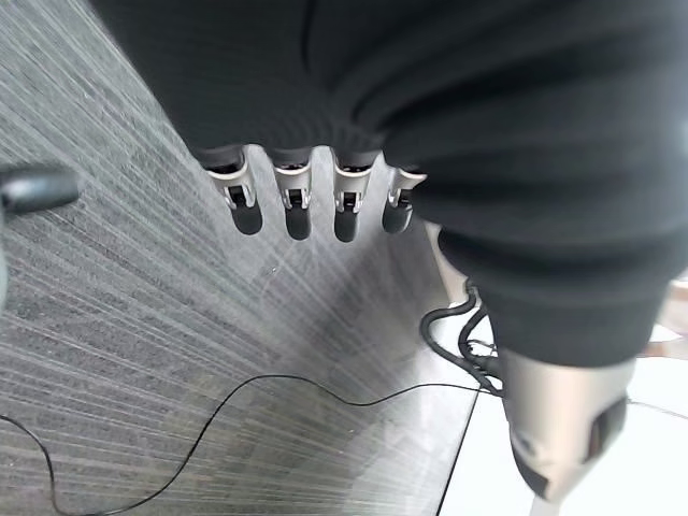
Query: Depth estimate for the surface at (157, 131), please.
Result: 59.0 centimeters
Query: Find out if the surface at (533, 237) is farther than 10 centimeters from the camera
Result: no
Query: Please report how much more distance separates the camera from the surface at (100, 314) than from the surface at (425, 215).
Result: 50.7 centimeters
